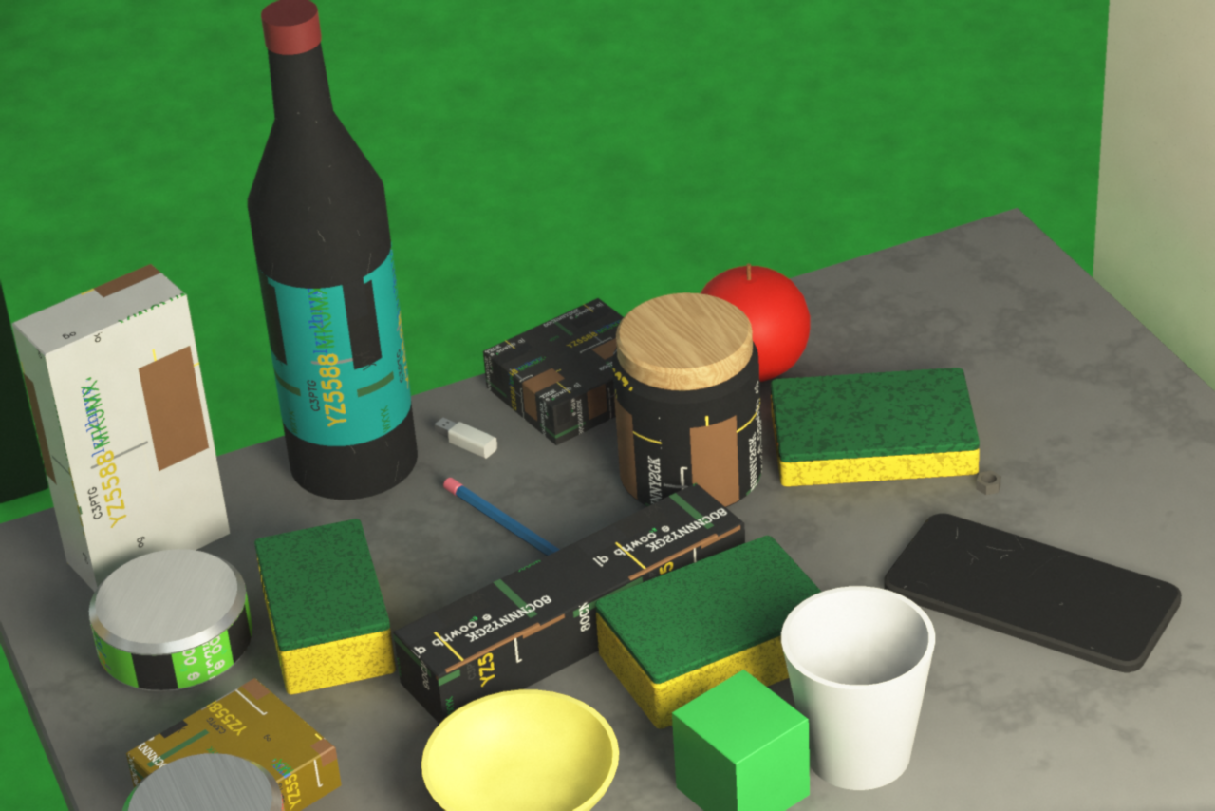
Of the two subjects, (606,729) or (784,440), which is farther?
(784,440)

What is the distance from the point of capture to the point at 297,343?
1536 millimetres

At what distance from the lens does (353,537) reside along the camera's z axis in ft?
4.965

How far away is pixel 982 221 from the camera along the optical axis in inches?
70.51

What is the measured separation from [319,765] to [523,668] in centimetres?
12.6

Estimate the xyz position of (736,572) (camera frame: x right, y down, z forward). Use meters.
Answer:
(0.069, 0.089, 1.470)

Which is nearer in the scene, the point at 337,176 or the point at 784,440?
the point at 337,176

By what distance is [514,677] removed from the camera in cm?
145.3

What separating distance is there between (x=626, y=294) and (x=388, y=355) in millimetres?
1648

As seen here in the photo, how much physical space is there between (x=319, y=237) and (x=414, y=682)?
246 millimetres

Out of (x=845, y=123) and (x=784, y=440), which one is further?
(x=845, y=123)

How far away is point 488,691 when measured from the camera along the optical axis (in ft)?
4.747

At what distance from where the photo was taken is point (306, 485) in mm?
1606

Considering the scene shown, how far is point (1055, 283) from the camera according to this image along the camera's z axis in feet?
5.680

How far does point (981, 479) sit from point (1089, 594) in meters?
0.117

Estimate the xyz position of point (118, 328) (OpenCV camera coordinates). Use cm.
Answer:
(-26.0, -4.1, 146.1)

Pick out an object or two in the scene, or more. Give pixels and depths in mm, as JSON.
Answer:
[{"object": "sponge", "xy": [701, 626], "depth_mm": 1438}, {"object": "box", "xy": [252, 737], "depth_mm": 1405}]

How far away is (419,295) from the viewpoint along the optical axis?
321.9 cm
